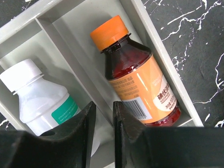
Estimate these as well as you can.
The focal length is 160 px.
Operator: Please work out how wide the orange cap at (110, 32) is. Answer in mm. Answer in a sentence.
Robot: That'd be about 15mm.
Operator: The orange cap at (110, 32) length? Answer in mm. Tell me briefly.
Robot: About 26mm.
